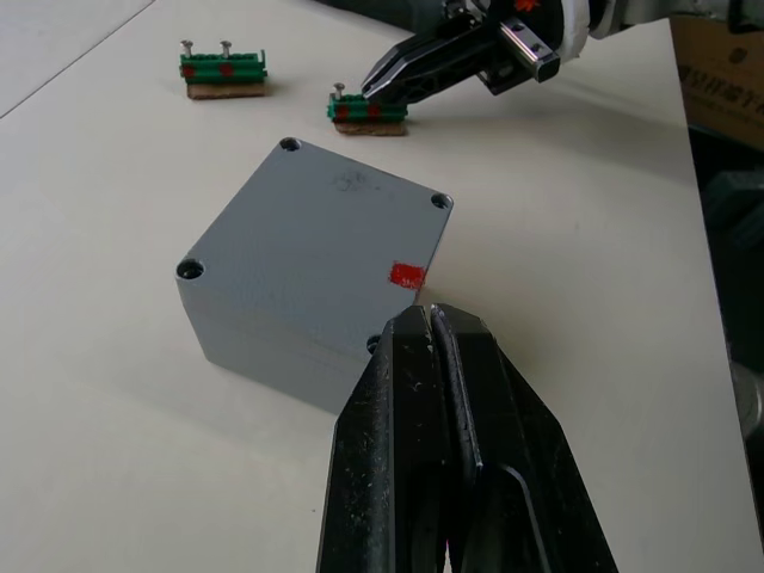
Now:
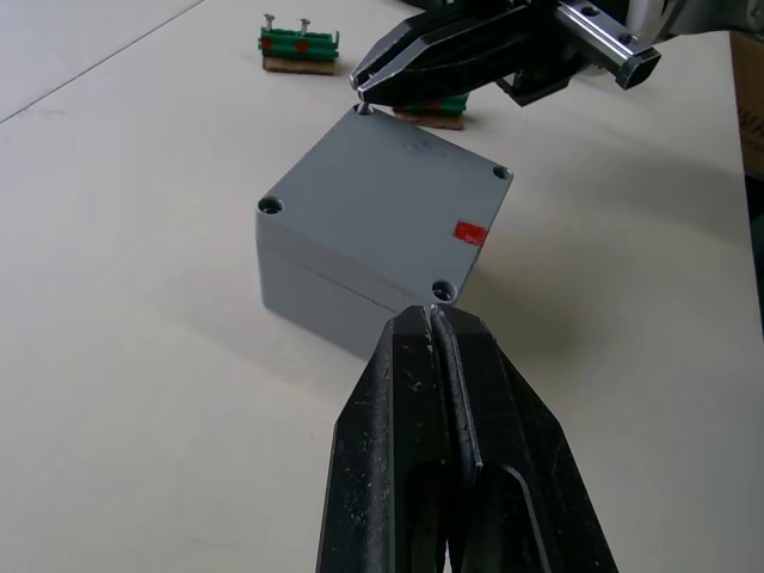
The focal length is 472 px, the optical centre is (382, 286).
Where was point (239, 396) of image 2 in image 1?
[192, 465]
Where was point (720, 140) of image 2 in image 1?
[668, 112]
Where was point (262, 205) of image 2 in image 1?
[180, 270]
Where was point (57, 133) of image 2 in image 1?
out of view
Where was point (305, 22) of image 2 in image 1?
[225, 44]
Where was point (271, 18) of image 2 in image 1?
[189, 44]
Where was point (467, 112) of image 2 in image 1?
[409, 116]
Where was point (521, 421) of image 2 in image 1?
on the gripper
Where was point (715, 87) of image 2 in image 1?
[658, 57]
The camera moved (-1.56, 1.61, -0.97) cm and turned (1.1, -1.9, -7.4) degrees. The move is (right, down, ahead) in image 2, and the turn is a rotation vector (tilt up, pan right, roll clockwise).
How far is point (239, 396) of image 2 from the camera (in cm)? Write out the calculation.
In image 1: (192, 465)
Lens distortion: small
Without the rotation = (192, 465) rotated by (-1.1, 1.9, 7.4) degrees = (187, 448)
Disparity in x = 187 − 239 = -52 px
Pixels from centre = 187 − 382 = -195 px
Depth = (focal length × move right − pixels from centre × move ahead) / disparity = (472 × (-1.56) − (-195) × (-0.97)) / (-52) = (-736.32 − 189.15) / (-52) = -925.47 / (-52) = 17.8 cm
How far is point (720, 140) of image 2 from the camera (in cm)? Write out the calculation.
In image 1: (668, 112)
Lens distortion: small
Without the rotation = (668, 112) rotated by (-1.1, 1.9, 7.4) degrees = (708, 158)
Disparity in y = 158 − 140 = 18 px
Pixels from centre = 158 − 286 = -128 px
Depth = (focal length × move down − pixels from centre × move ahead) / disparity = (472 × 1.61 − (-128) × (-0.97)) / 18 = (759.92 − 124.16) / 18 = 635.76 / 18 = 35.3 cm
